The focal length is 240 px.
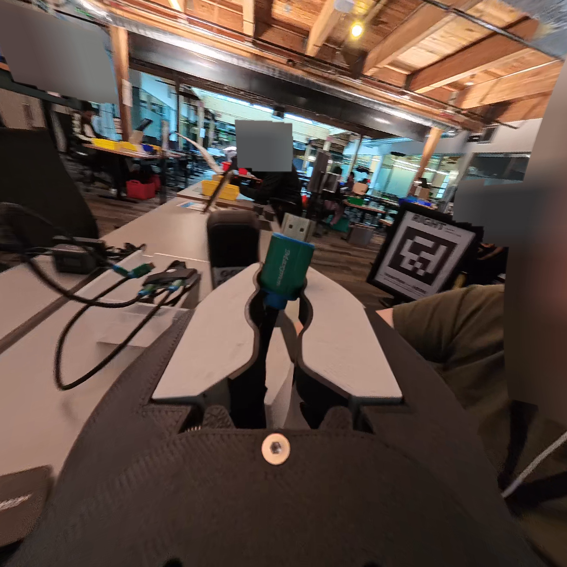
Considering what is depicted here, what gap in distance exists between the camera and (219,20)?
14.651 feet

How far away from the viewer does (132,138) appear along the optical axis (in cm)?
385.9

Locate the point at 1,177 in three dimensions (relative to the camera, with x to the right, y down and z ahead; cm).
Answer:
(-80.1, -30.2, 67.5)

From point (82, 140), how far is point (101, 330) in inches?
180.86

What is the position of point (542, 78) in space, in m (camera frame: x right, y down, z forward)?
(4.281, -3.389, 3.925)

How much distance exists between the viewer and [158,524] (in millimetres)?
40

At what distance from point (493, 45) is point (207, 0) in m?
4.86

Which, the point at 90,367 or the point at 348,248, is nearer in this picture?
the point at 90,367

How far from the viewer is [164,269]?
0.57m

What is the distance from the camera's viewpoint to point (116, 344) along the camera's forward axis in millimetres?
425

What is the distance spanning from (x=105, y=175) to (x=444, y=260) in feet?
18.17

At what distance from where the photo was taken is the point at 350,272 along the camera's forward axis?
312.7cm

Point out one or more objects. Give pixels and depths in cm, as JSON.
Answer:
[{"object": "green HDMI plug", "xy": [285, 266], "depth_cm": 10.5}, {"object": "switch", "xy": [171, 274], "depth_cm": 43.4}, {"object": "desk", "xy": [27, 362], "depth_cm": 35.9}]

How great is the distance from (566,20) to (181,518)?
12.218ft

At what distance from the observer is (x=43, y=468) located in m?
0.24

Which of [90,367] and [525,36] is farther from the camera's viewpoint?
[525,36]

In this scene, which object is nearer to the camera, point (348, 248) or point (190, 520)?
point (190, 520)

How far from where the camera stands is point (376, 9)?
359.1 centimetres
